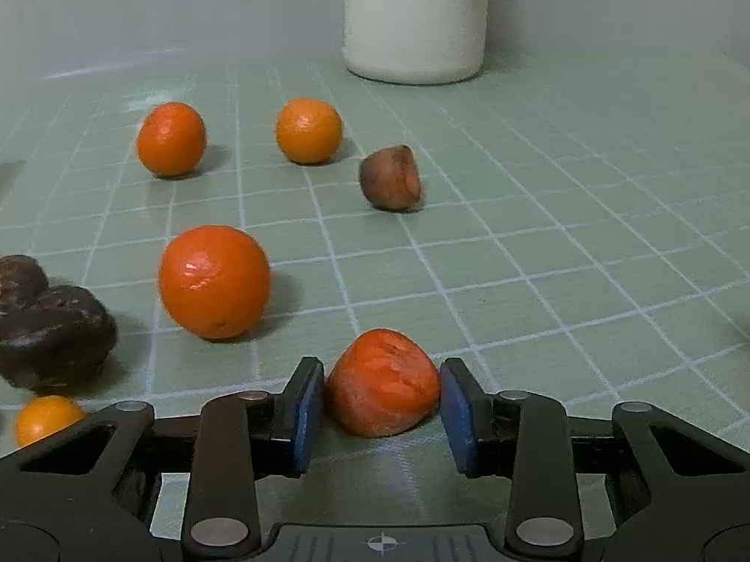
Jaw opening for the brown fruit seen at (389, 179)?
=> 1.1 inches wide.
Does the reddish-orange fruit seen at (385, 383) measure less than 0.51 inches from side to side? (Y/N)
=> N.
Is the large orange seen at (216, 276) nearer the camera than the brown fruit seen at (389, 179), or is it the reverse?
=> The large orange is nearer the lens.
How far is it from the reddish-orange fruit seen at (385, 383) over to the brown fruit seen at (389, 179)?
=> That's roughly 4.9 inches.
